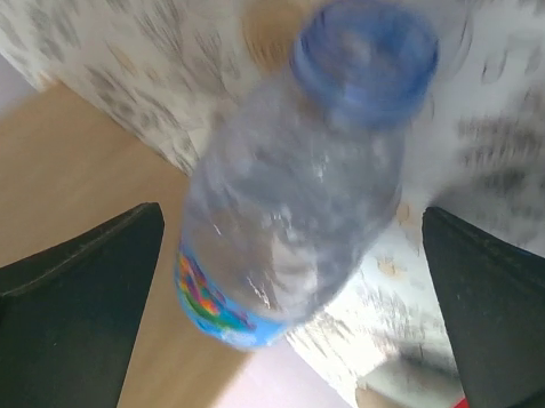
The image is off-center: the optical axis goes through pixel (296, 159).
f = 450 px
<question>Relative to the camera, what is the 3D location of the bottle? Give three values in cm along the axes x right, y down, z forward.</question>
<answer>(-1.4, 3.8, 14.9)</answer>
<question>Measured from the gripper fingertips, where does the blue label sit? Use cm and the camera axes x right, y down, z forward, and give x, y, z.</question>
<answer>(-2.8, 3.8, 1.3)</answer>
